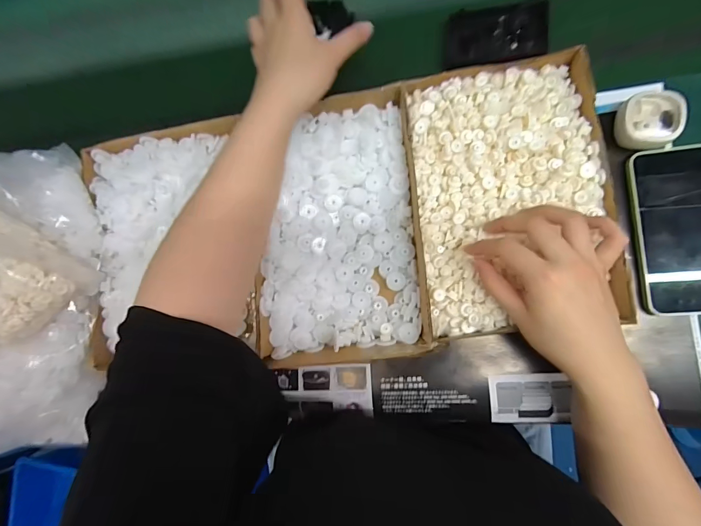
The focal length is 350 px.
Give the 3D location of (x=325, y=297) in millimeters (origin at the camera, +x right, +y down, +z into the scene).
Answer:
(-27, 37, 380)

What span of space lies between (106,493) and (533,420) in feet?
1.179

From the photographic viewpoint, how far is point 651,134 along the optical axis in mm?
324

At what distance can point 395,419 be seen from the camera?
37.2 centimetres

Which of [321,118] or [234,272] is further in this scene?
[321,118]

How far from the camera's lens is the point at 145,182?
15.19 inches

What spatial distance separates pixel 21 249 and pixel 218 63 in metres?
0.415

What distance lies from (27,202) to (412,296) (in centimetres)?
41.5

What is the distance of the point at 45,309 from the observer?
34.7cm

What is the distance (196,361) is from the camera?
0.243m

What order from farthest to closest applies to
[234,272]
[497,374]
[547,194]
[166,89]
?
[166,89] > [497,374] > [547,194] > [234,272]

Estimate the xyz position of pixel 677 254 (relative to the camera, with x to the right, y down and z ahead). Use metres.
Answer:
(0.308, -0.008, 0.328)

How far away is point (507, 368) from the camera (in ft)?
1.180

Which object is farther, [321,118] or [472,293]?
[321,118]

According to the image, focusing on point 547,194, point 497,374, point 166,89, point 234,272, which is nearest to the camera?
point 234,272

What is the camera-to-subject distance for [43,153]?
38.1 centimetres

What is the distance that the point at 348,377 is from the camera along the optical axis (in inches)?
15.28

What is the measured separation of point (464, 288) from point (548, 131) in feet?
0.546

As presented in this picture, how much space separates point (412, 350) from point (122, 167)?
375 mm

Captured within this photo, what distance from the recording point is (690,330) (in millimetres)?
333

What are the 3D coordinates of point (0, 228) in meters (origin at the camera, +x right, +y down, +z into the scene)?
(-0.344, -0.034, 0.343)

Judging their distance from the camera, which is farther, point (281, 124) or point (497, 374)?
point (497, 374)

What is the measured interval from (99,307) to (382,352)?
32.1 centimetres
